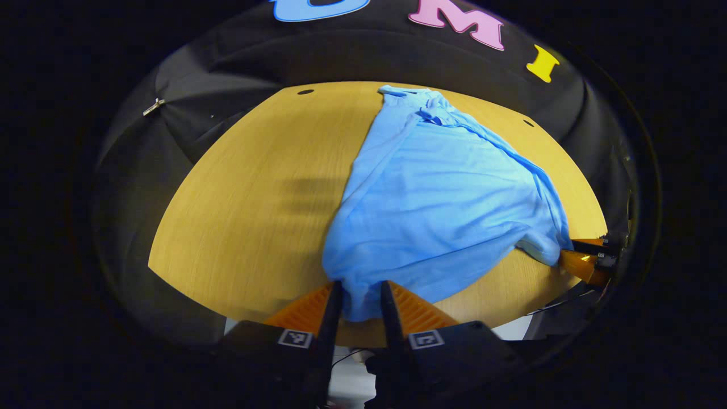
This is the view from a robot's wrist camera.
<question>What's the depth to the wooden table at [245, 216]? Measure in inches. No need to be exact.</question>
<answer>Roughly 7 in from the viewpoint.</answer>
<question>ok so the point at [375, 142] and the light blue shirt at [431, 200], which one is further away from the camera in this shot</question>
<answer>the point at [375, 142]</answer>
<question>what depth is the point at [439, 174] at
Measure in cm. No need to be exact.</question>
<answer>Close to 21 cm.</answer>
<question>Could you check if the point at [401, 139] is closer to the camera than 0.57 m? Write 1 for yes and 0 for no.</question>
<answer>1</answer>
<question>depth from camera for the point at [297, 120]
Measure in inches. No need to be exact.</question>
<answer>Estimated at 12 in.</answer>
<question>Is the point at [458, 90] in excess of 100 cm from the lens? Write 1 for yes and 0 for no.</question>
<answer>0</answer>
